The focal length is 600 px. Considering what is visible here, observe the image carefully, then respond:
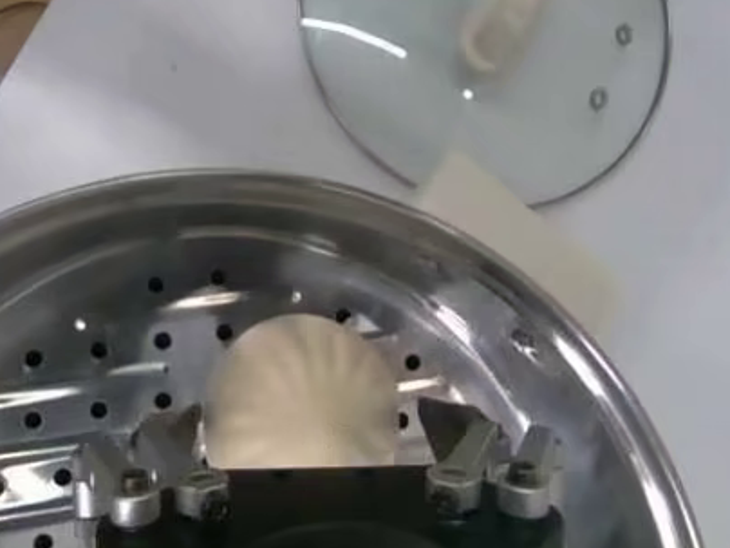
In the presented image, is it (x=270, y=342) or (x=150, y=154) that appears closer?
(x=270, y=342)

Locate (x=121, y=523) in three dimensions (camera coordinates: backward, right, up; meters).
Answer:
(-0.136, -0.058, -0.060)

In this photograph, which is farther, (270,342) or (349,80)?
(349,80)

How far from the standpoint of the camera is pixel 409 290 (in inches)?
10.27

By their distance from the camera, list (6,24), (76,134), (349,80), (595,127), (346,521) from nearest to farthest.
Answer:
(346,521) → (76,134) → (349,80) → (595,127) → (6,24)

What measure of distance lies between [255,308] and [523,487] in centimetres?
13.7

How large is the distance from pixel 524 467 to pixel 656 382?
0.334 m

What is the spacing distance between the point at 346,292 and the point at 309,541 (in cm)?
13.5

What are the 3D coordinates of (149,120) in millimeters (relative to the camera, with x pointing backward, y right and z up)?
(-377, -141, 100)

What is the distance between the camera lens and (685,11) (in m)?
0.495

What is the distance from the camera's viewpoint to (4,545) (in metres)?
0.215

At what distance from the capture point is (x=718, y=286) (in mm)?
475

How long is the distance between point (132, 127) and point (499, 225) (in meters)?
0.257

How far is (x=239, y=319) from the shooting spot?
0.828 feet

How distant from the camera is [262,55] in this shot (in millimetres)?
402

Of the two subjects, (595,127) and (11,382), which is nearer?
(11,382)

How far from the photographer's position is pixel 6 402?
0.744ft

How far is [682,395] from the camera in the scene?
0.457 m

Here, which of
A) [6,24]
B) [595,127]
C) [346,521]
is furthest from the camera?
[6,24]

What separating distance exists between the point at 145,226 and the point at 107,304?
3.7cm

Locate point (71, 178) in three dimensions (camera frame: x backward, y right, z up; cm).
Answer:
(-36.3, -18.8, 6.1)

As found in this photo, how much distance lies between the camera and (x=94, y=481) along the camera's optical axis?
148 mm

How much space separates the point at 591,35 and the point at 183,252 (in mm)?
369
